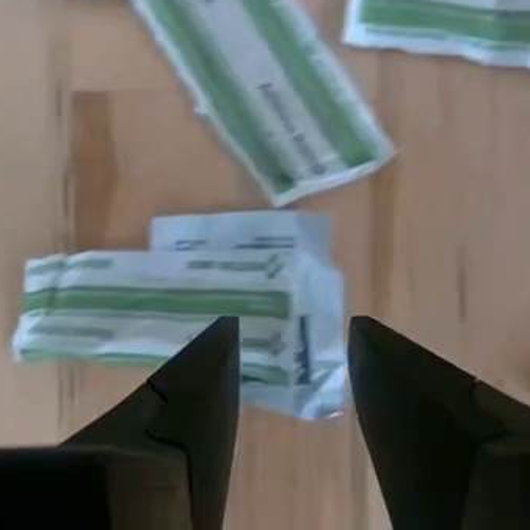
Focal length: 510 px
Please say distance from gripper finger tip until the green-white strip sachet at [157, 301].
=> approx. 4.7 centimeters
